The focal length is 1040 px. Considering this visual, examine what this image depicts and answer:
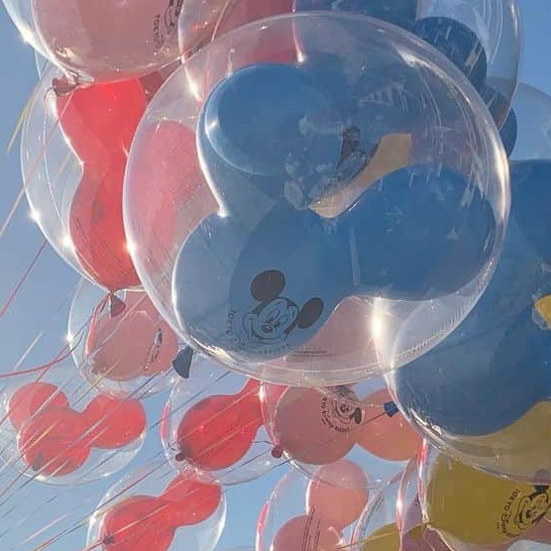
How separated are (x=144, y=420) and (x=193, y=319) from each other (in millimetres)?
2838

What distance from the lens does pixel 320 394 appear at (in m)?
4.87

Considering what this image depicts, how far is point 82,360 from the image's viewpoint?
5.25 m

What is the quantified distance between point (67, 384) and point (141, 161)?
8.66ft

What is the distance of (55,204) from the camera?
4472 millimetres

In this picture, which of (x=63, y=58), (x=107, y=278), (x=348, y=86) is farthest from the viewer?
(x=107, y=278)

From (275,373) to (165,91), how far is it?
97 centimetres

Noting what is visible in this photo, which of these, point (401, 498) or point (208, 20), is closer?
point (208, 20)

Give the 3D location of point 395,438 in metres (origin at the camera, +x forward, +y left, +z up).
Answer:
(5.19, -0.60, -0.81)

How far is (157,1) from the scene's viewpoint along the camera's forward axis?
3559 mm

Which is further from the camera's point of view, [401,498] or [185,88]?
[401,498]

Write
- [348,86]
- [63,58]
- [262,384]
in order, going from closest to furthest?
1. [348,86]
2. [63,58]
3. [262,384]

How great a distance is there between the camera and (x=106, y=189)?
4.20 metres

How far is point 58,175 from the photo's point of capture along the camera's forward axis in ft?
14.6

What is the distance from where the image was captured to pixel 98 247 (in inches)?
166

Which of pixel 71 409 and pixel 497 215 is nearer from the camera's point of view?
pixel 497 215

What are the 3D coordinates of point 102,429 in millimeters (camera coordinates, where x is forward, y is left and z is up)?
(5537, 925, -823)

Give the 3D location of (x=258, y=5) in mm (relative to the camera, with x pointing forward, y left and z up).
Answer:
(3675, 62, 961)

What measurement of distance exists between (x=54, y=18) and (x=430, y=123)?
136 cm

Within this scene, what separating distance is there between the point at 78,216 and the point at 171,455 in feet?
5.69

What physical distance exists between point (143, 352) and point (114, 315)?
37 cm

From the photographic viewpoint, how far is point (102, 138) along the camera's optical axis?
13.7ft

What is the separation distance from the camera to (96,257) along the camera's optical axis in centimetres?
425
